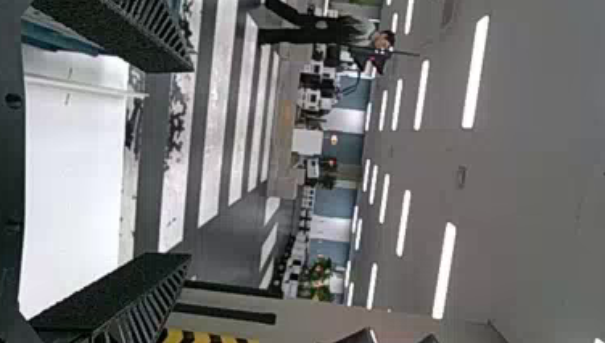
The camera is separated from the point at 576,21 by 229 cm.
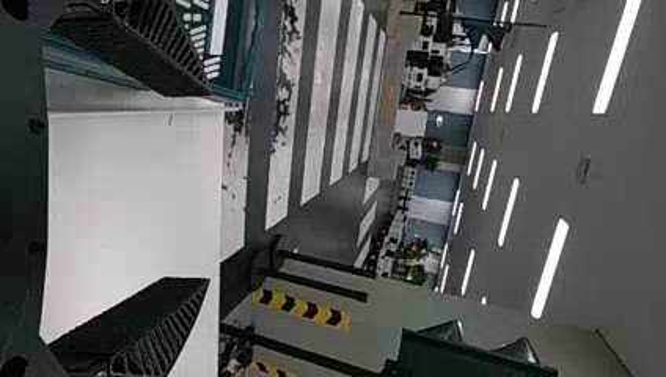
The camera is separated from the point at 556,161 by 431 cm.
